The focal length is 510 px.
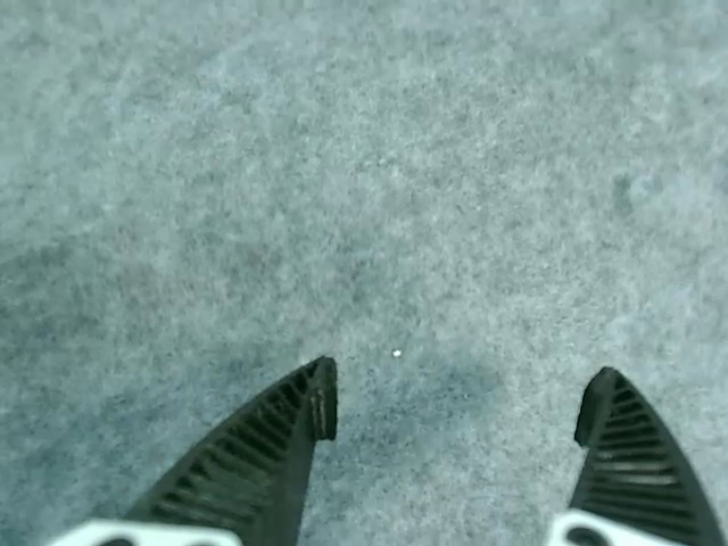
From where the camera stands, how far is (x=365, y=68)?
0.520 feet

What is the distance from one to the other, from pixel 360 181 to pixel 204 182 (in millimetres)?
46

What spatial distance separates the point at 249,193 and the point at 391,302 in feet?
0.172

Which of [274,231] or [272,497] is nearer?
[272,497]

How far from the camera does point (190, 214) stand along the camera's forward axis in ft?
0.493

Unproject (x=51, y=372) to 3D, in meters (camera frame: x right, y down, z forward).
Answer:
(-0.092, 0.028, 0.146)

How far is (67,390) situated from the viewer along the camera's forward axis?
146 millimetres

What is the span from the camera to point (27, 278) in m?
0.149

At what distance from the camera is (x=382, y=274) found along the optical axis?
14.9 cm

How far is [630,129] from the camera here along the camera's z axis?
6.13 inches

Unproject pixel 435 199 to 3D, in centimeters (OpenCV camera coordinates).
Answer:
(1.7, -2.2, 15.1)

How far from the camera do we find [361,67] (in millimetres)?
159

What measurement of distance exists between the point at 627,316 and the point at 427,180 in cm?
7.0

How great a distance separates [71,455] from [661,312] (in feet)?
0.565

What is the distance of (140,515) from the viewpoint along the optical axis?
7.8cm

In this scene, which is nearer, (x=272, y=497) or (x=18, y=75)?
(x=272, y=497)

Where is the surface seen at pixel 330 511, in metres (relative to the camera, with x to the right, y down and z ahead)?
(-0.013, 0.065, 0.141)

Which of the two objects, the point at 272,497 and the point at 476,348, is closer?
the point at 272,497

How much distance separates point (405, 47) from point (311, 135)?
4.1 centimetres

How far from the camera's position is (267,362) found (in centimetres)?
14.7

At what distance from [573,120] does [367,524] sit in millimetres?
132
